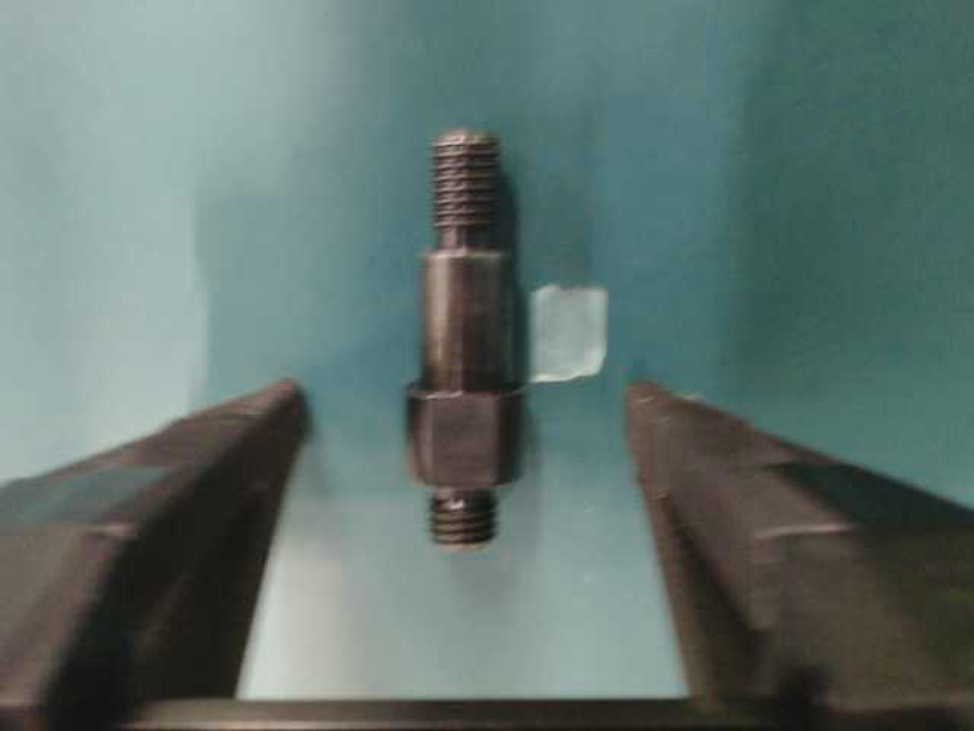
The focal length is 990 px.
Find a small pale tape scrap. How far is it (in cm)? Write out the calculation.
Pixel: (571, 334)
Edges: (567, 382), (569, 287)
Apparent span = sqrt((569 - 567)^2 + (382 - 287)^2) = 95 px
Real span ≈ 1.6 cm
Distance = focal length * real span / apparent span = 990 * 1.6 / 95 = 16.7 cm
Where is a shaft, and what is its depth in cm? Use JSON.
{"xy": [460, 396], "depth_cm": 15.2}
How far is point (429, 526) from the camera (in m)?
0.162
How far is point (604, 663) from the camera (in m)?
0.179
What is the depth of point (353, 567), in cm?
17.5
